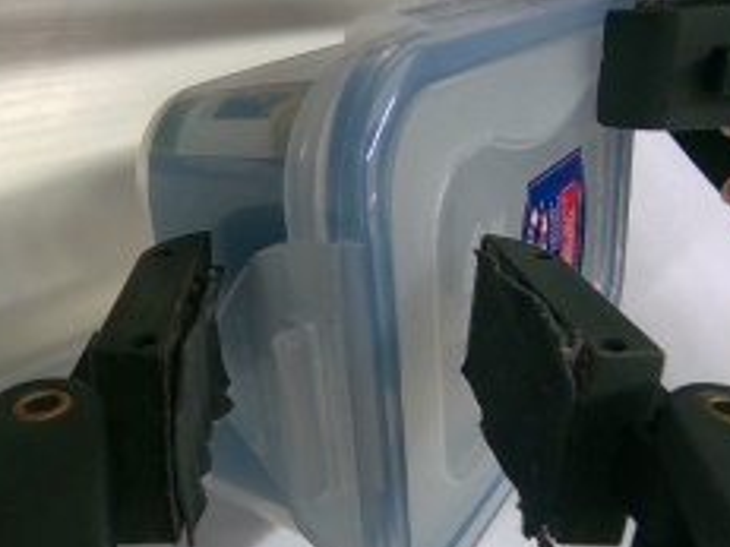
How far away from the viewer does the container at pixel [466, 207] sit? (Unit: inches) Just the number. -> 4.3
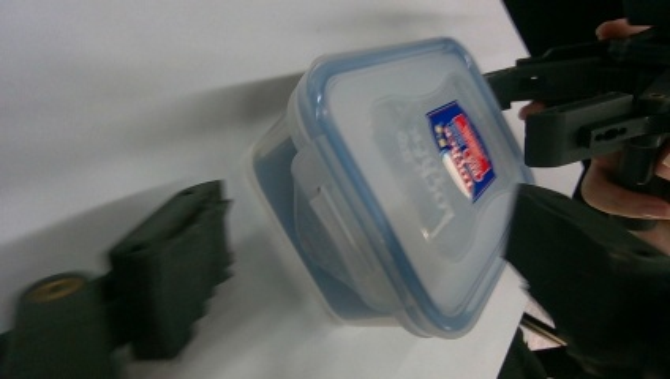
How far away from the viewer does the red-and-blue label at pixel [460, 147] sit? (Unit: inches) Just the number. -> 5.1
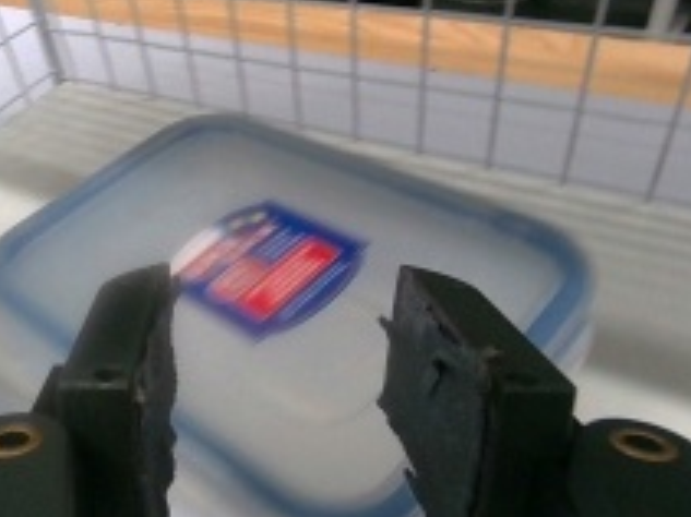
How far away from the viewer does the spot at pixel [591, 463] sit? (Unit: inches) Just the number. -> 2.8
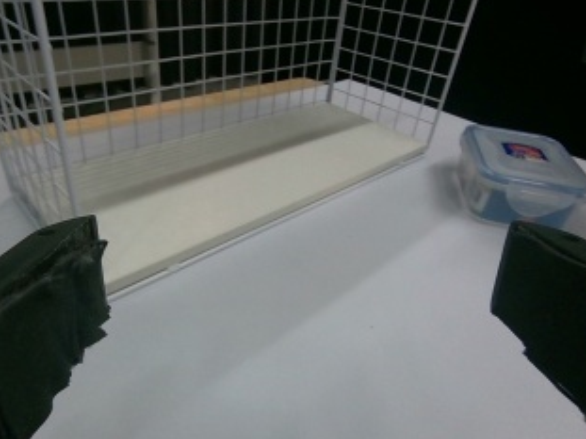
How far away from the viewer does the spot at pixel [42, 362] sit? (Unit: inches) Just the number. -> 2.5
